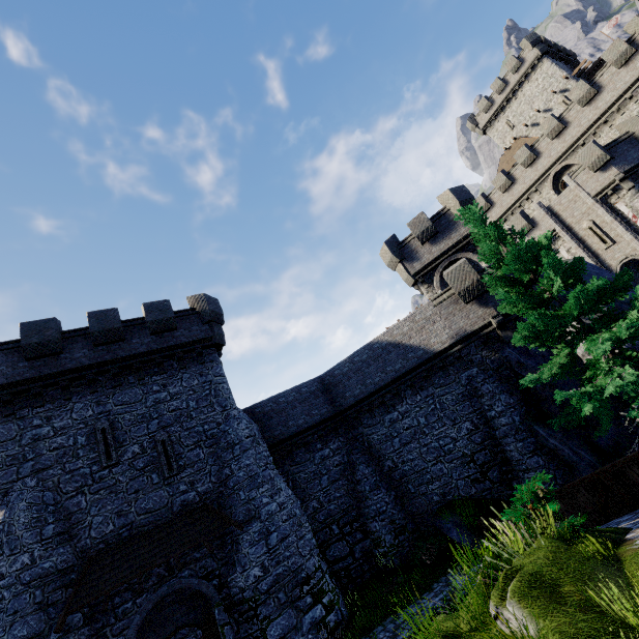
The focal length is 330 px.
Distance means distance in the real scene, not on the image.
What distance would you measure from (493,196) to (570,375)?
31698 mm

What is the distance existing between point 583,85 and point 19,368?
43.9 m

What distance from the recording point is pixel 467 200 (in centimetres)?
2109

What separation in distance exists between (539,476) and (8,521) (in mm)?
17245

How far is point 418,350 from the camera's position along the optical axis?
17900mm

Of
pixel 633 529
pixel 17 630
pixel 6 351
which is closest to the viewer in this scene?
pixel 633 529

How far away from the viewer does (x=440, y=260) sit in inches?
861

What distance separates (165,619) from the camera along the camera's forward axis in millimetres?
13312

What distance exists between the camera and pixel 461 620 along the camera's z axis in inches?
196

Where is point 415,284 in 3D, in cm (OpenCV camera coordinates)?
(684, -248, 2329)

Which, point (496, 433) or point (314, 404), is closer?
point (496, 433)

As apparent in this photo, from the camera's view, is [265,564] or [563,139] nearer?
[265,564]

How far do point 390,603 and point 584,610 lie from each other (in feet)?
39.4

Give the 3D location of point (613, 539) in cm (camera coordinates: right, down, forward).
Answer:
(515, 384, 576)

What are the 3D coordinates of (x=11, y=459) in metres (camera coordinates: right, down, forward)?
(-12.35, 5.63, 13.54)

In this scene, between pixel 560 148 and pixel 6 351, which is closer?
pixel 6 351

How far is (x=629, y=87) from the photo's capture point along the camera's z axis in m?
25.8

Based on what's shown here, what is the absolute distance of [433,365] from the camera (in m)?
17.5

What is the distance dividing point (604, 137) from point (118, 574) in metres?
43.3

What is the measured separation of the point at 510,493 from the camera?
1534 centimetres

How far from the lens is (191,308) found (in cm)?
1940

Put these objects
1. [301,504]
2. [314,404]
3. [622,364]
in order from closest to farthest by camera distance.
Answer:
[622,364], [301,504], [314,404]

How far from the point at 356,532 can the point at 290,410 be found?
7.39m
